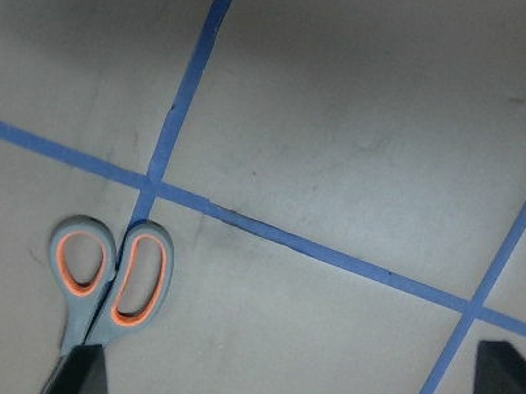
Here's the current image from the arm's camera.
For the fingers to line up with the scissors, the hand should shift 119 millimetres to the left.
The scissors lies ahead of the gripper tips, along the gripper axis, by 245 millimetres.
